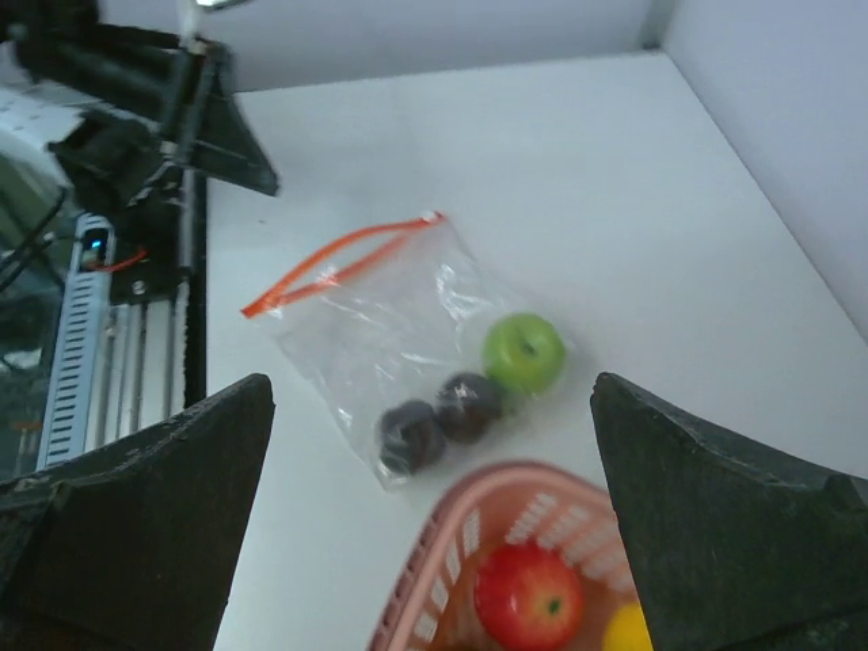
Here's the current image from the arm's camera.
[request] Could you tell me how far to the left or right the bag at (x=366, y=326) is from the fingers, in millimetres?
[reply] Left 73 millimetres
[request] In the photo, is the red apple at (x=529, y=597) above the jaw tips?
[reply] No
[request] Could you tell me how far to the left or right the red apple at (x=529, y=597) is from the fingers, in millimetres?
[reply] Right 67 millimetres
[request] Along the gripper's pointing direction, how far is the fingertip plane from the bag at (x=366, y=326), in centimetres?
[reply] 27.5 centimetres
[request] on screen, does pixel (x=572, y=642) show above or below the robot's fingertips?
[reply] Below
